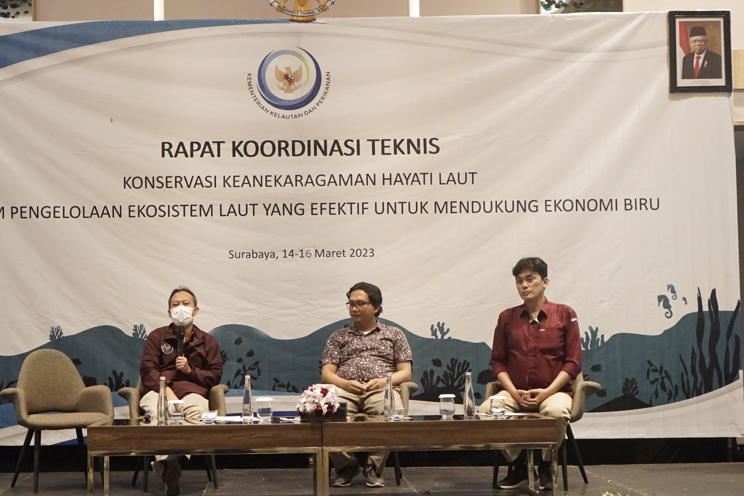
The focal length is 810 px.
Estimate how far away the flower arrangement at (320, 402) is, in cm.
369.7
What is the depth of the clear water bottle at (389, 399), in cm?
381.8
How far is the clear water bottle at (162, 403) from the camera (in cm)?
378.3
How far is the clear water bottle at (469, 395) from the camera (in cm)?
377.3
